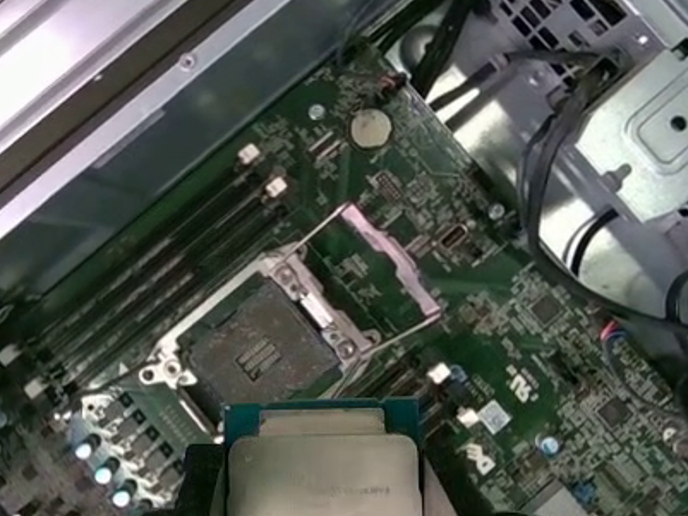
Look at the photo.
<question>Quick one: the cpu cover at [393, 254] or pixel [534, 455], which is farther out from the camera?
a. the cpu cover at [393, 254]
b. pixel [534, 455]</question>
<answer>b</answer>
<question>Work out how far pixel [644, 21] is from the camera's viewpoint.
a. 13.0 cm
b. 26.4 cm</question>
<answer>b</answer>
<question>What's the distance from my viewpoint to pixel [301, 33]?
a. 17.6 cm
b. 24.7 cm</question>
<answer>b</answer>
<question>please estimate depth for pixel [594, 167]
a. 26.3 cm
b. 8.6 cm
c. 45.9 cm
d. 15.0 cm</question>
<answer>a</answer>
<question>Am I right that pixel [309, 367] is closer to the camera than pixel [126, 96], or not?
a. Yes
b. No</question>
<answer>b</answer>
<question>distance from camera to pixel [21, 45]?
a. 34.2 cm
b. 9.5 cm
c. 18.0 cm</question>
<answer>a</answer>
<question>Taking depth into account, what's the distance between pixel [301, 33] and pixel [594, 167]?
a. 6.0 cm
b. 8.6 cm
c. 12.1 cm</question>
<answer>c</answer>
